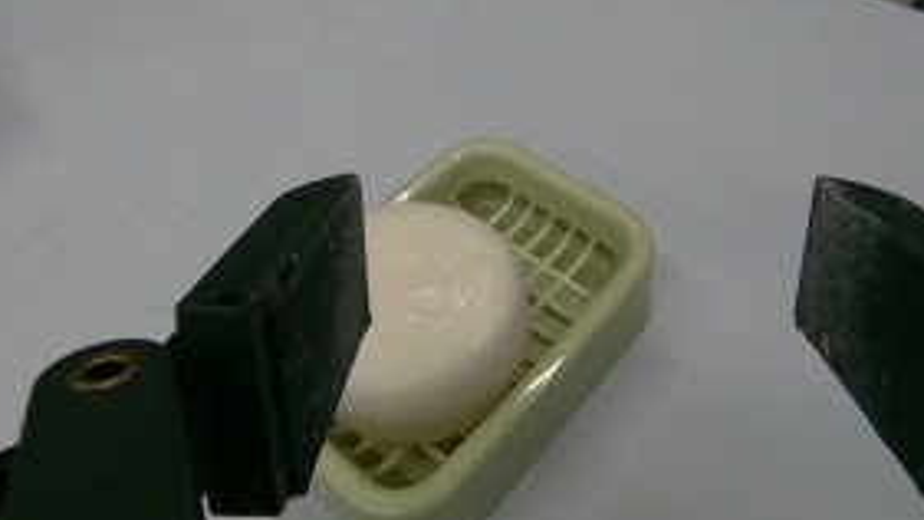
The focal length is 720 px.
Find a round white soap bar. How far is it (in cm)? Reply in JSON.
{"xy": [442, 353], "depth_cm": 17.9}
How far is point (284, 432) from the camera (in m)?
0.073
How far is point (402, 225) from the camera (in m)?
0.204
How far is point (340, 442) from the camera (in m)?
0.194
